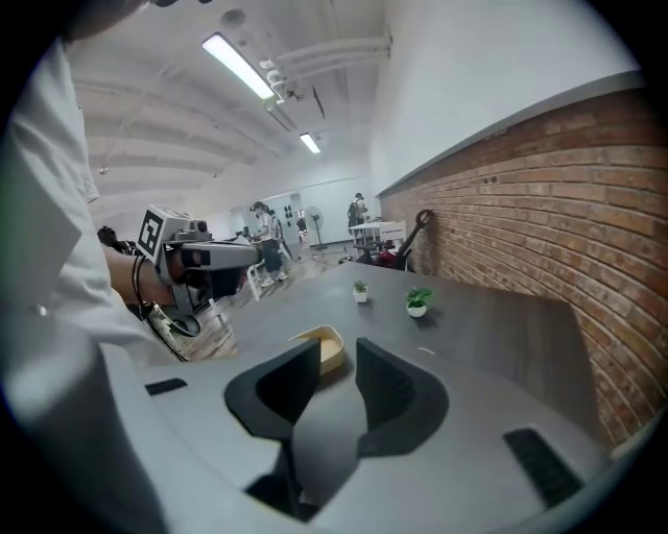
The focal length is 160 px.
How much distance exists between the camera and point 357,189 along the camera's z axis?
15.750 feet

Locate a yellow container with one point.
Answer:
(325, 345)

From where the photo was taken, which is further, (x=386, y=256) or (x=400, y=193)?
(x=400, y=193)

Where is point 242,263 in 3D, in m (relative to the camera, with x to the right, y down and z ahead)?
(-0.124, 0.001, 0.180)

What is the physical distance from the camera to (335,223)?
5.233 meters

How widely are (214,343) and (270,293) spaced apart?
1.257 metres

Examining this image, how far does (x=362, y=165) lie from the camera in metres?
4.526

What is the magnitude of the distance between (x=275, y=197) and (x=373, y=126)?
12.816 ft

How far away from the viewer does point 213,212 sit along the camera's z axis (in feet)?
15.938

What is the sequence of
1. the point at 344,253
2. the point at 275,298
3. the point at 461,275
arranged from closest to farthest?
the point at 275,298 → the point at 461,275 → the point at 344,253

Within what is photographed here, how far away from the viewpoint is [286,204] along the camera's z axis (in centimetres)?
515.8

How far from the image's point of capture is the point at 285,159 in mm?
4625

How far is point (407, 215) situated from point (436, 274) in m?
1.158

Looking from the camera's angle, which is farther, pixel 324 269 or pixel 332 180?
pixel 332 180

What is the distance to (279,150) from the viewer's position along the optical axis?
4.204 metres

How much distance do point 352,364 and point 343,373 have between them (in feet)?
0.105

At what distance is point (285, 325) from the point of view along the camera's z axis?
52.9cm

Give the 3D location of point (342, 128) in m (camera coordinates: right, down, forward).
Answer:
(0.068, -3.283, 3.135)
